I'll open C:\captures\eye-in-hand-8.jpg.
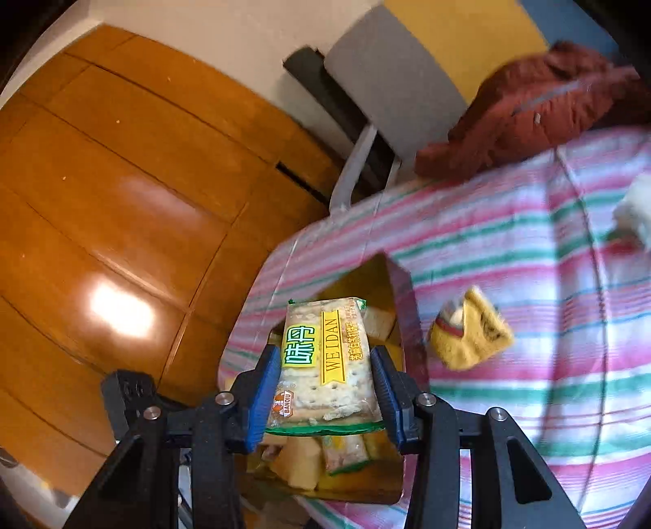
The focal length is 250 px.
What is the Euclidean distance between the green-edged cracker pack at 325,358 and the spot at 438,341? Somewhere around 12.7 centimetres.
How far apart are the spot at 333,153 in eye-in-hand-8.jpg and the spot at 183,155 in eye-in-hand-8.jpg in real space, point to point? They're about 85.1 centimetres apart.
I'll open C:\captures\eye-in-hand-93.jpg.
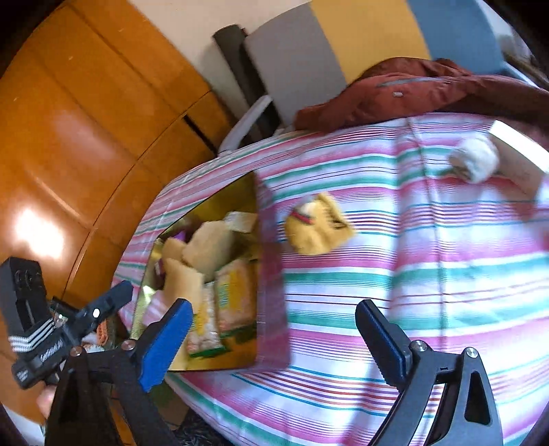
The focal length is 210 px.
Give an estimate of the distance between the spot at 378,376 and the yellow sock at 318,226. approx 15.3 centimetres
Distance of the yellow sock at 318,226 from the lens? That's 20.5 centimetres.
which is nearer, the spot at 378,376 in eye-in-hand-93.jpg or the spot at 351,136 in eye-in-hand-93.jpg That's the spot at 378,376 in eye-in-hand-93.jpg.
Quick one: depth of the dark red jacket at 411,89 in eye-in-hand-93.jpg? Somewhere near 22.8 centimetres.
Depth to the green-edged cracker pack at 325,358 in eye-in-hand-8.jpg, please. Estimated at 11.2 centimetres.
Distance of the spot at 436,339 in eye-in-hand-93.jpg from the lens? 12.2 centimetres or so.
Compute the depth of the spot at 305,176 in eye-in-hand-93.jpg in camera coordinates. Around 32.0 centimetres.
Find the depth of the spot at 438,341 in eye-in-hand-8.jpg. It's roughly 19.4 centimetres from the lens.
